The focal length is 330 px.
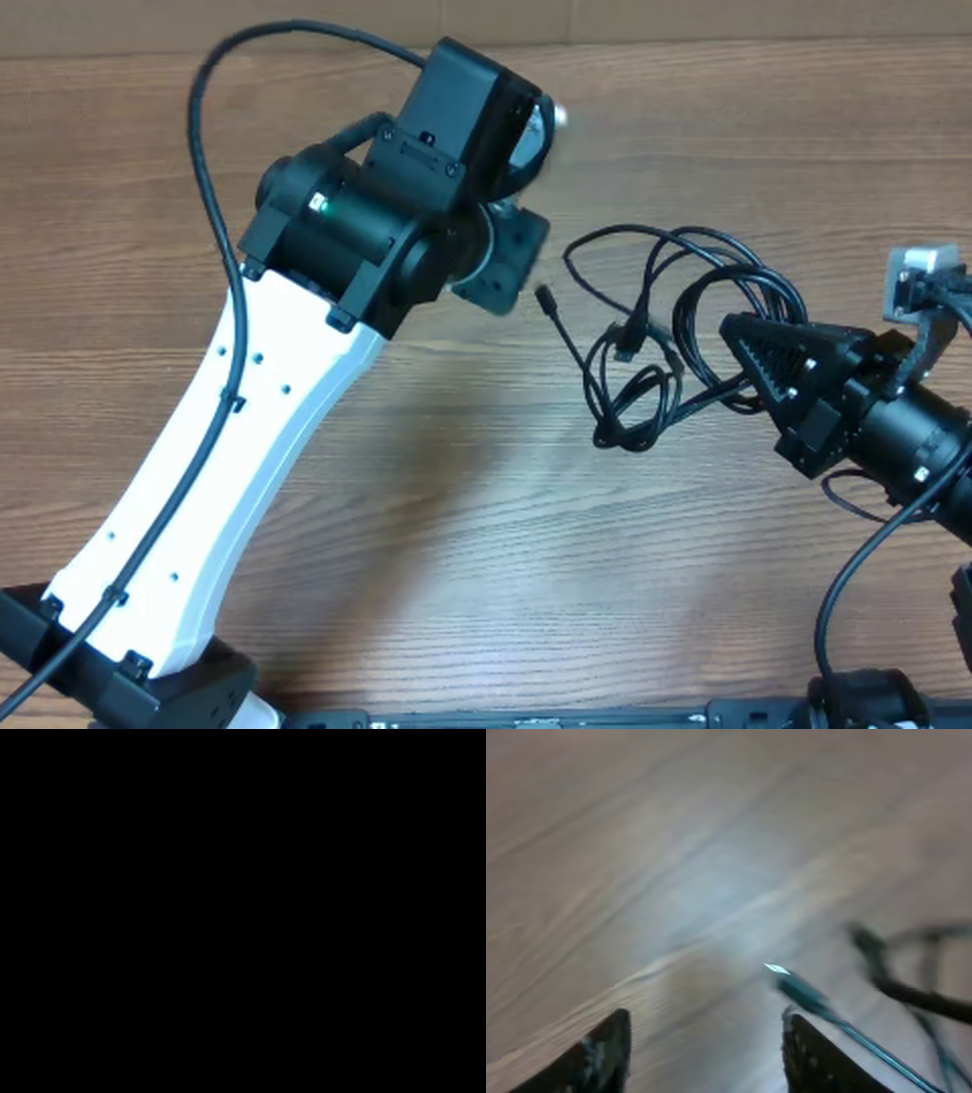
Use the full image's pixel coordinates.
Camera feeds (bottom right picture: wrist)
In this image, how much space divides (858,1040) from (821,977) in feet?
0.274

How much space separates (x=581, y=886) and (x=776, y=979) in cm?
26.0

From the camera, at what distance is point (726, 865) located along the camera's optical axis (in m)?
0.402

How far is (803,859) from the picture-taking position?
405mm

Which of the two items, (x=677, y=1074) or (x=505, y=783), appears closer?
(x=677, y=1074)

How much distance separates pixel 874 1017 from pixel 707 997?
0.640 ft

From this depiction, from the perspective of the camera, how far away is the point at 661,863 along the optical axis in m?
0.399

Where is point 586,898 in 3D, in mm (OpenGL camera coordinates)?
(-173, 15, -391)

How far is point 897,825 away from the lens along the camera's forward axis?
414mm

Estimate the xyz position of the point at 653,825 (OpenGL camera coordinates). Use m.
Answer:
(-0.094, 0.106, -0.404)

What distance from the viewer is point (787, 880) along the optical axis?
1.318ft

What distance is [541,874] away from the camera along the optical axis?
393 mm

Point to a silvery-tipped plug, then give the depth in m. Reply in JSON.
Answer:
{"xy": [780, 972], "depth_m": 0.390}

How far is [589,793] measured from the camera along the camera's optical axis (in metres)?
0.406

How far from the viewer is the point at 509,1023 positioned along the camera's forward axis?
37.2 centimetres

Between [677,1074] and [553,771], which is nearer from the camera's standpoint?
[677,1074]

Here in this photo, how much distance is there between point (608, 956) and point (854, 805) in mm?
353
